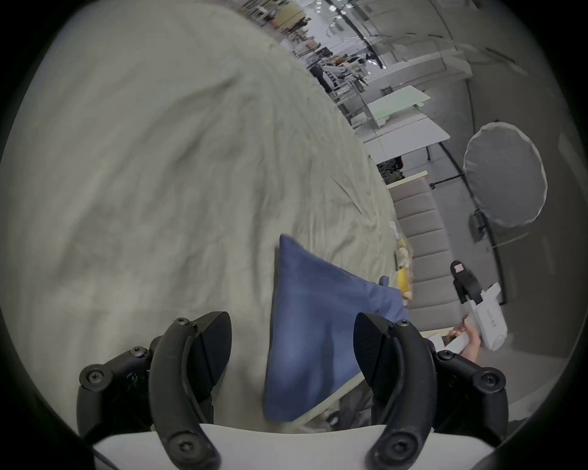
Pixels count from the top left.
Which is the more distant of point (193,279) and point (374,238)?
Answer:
Point (374,238).
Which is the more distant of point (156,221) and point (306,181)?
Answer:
Point (306,181).
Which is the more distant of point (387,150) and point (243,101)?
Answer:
Point (387,150).
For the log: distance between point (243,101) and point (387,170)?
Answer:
433.0 centimetres.
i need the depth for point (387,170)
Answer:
359.6 centimetres.
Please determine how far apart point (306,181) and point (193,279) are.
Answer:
18.3 centimetres.
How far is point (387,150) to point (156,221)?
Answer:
339.7 centimetres.
